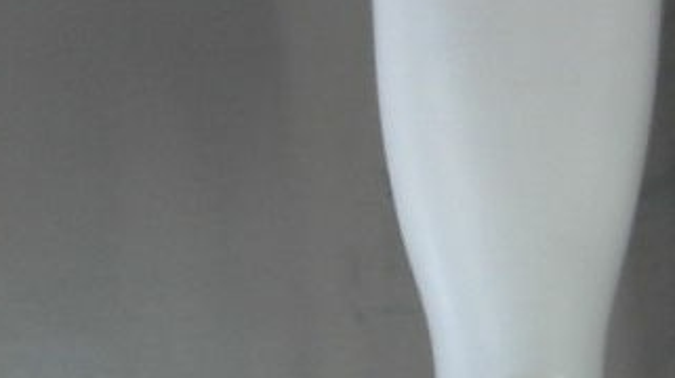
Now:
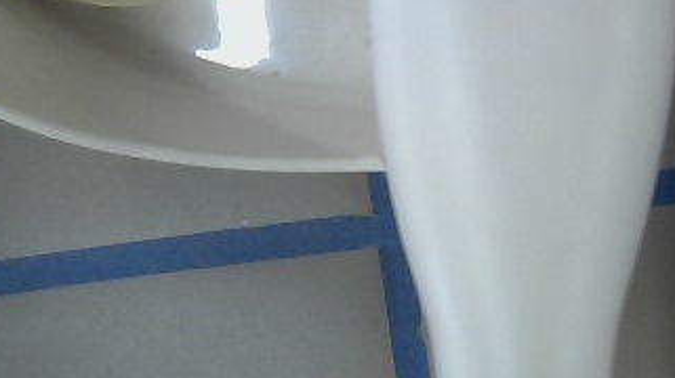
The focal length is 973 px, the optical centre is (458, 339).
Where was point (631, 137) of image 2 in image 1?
moved
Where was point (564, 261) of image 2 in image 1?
moved
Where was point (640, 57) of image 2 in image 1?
moved
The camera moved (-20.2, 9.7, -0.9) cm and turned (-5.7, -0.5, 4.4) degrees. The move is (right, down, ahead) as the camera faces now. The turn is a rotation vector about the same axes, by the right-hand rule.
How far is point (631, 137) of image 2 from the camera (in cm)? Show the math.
Match in image 1: it moved, so can't triangulate
Depth: about 12.0 cm
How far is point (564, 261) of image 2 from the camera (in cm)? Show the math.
Match in image 1: it moved, so can't triangulate
Depth: about 12.0 cm
